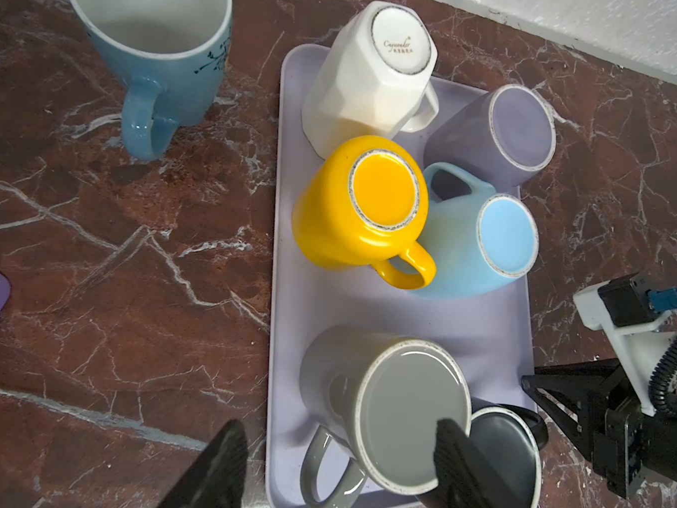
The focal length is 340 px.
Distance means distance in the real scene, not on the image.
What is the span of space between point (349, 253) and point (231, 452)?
0.156 meters

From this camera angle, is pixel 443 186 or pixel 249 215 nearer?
pixel 249 215

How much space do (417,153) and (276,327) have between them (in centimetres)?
21.7

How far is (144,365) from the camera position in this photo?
9.80 inches

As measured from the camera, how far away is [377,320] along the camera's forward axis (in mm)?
313

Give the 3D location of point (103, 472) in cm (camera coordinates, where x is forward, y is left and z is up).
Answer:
(23.3, 15.9, -13.8)

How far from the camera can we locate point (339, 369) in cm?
21.0

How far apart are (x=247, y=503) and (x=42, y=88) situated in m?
0.328

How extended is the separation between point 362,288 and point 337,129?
0.133 metres

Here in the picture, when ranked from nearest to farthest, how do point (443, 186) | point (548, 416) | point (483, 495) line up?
point (483, 495) → point (443, 186) → point (548, 416)

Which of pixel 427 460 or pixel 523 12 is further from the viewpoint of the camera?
pixel 523 12

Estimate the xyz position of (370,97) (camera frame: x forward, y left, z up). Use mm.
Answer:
(229, -22, 101)

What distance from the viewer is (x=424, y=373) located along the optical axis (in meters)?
0.194

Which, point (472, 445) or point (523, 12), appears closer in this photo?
point (472, 445)

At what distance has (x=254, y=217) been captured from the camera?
0.949 ft

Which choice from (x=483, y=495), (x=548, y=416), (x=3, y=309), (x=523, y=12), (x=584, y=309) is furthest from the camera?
(x=523, y=12)

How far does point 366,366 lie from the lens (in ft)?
0.609

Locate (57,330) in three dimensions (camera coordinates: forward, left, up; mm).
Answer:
(235, 193, -49)

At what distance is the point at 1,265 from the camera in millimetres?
229

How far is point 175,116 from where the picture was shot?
0.248 meters

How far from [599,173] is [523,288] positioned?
21.4 centimetres

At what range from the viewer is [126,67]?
0.187m

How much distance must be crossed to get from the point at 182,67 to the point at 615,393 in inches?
15.00
